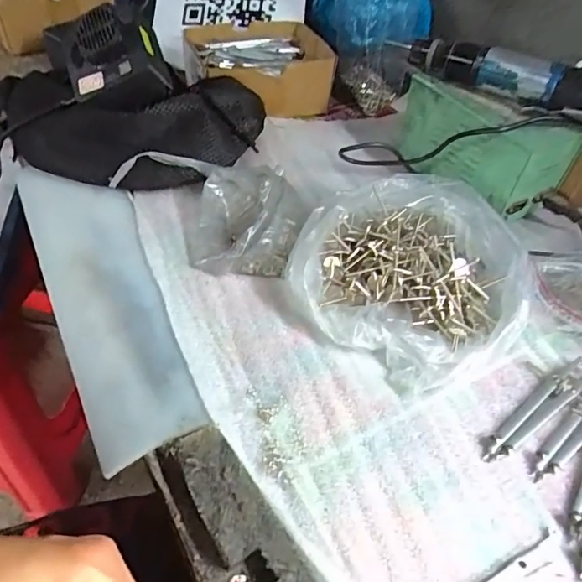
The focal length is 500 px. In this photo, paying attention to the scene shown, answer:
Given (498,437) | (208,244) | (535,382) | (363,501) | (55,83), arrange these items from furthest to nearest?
1. (55,83)
2. (208,244)
3. (535,382)
4. (498,437)
5. (363,501)

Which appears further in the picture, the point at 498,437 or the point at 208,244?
the point at 208,244

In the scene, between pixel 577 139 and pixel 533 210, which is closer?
pixel 577 139

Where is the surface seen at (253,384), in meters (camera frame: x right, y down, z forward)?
(-0.027, 0.067, 0.358)

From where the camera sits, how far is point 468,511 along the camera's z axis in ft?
1.028

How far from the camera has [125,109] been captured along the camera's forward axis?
47.5 cm

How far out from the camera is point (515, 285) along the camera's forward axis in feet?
1.286

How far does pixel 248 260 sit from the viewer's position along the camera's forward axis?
429 mm

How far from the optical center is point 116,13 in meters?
0.441

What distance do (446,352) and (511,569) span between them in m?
0.141

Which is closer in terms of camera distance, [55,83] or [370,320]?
[370,320]

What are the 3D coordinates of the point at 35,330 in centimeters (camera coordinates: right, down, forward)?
(-56.2, 8.8, 110.2)

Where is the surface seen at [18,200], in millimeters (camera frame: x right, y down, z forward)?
(-259, -86, 476)

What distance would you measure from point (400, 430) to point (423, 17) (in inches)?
23.98

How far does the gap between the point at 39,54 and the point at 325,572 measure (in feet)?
2.300

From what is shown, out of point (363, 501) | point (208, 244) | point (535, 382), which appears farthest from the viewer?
point (208, 244)

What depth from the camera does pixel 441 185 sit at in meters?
0.446

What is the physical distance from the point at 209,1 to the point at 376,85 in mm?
264

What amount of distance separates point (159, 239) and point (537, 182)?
0.364 meters

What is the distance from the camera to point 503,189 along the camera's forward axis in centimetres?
47.4

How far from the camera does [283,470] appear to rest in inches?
12.51

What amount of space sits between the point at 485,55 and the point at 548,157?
0.113 m

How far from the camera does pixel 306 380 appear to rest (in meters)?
0.364
